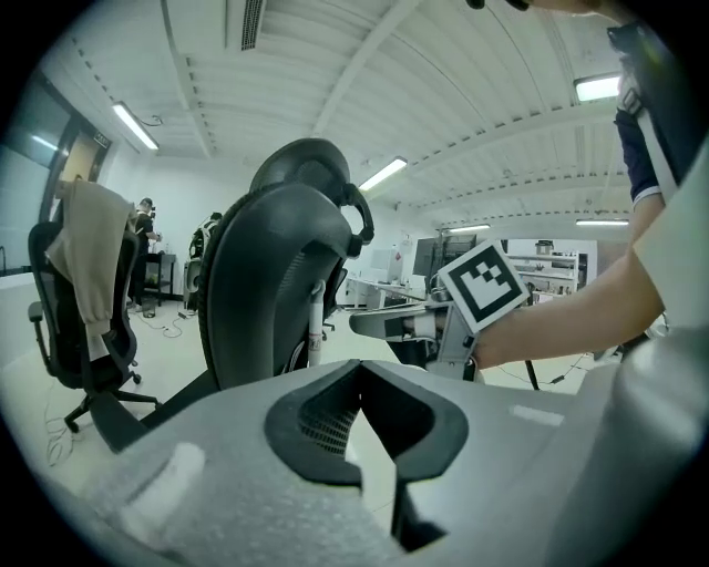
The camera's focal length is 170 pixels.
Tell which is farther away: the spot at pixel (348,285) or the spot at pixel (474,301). It would be the spot at pixel (348,285).
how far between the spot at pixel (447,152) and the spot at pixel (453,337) approx 294 cm
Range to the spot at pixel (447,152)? It's about 195 cm away.
